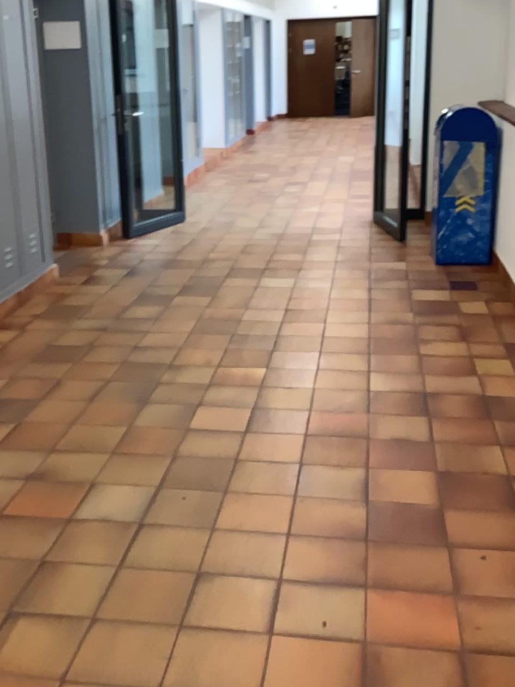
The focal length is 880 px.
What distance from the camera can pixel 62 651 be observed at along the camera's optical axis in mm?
2339

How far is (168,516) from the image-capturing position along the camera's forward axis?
3006mm

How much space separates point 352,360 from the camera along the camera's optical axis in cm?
442

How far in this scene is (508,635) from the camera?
2.42 meters

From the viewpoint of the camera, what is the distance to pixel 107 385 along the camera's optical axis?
4139mm

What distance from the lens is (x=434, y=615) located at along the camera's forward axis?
2.50 m

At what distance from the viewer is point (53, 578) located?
8.72ft

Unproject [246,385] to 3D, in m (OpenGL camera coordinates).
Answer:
(-0.05, -0.19, -4.13)

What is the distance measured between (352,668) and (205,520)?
833 mm

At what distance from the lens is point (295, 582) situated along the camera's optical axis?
265cm

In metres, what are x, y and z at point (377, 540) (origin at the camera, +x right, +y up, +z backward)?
(0.38, -0.62, -2.86)

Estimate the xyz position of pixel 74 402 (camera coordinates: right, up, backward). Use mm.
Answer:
(-828, -264, -3959)

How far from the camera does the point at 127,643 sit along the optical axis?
238 centimetres
